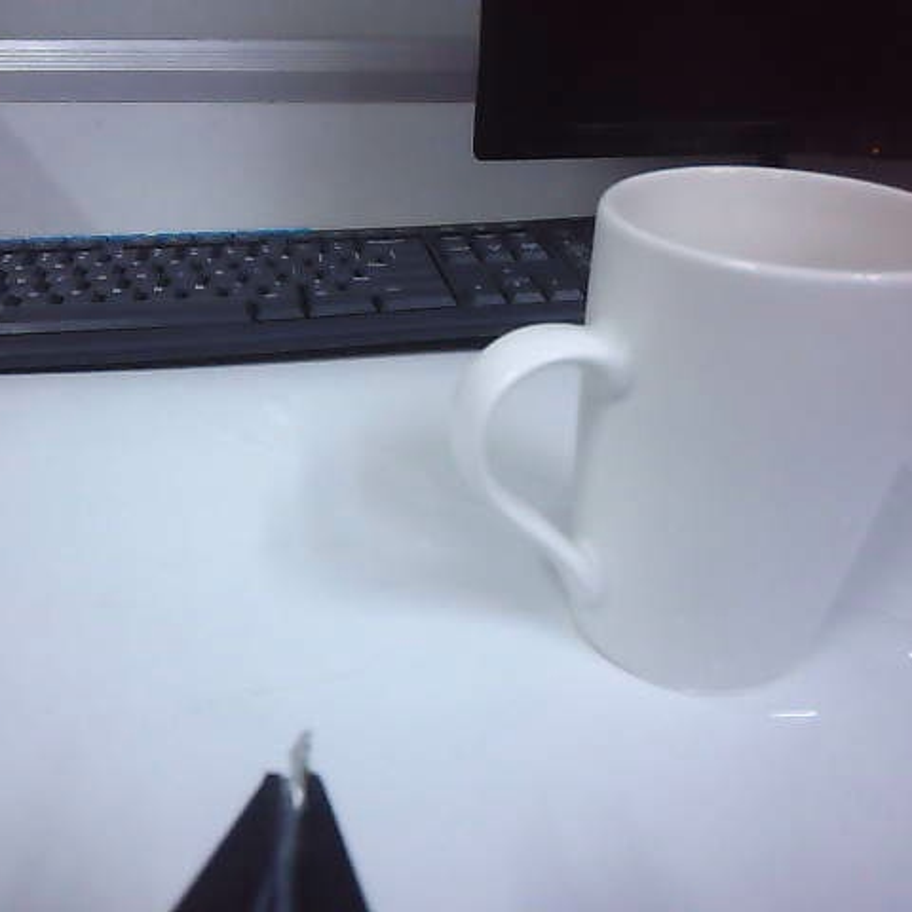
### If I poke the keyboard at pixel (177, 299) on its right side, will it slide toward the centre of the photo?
No.

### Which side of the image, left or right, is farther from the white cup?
Left.

